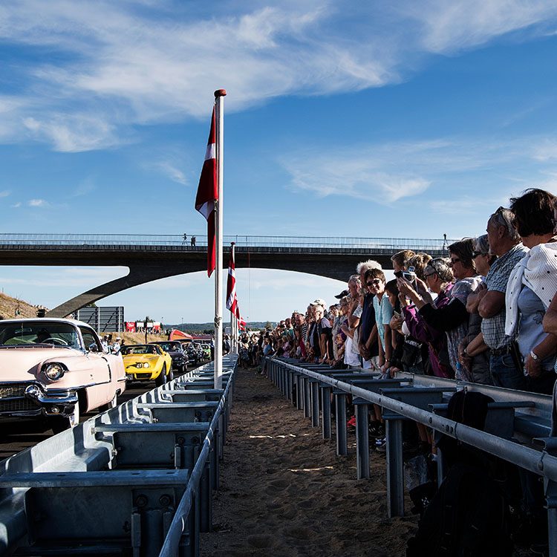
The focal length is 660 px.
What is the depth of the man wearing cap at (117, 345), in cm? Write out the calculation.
Edges: (117, 337), (116, 354)
Actual size ~ 34.4 cm
Size in the image = sqrt((117 - 116)**2 + (354 - 337)**2) = 17 px
Distance = focal length * actual size / size in the image = 660 * 34.4 / 17 = 1335.5 cm
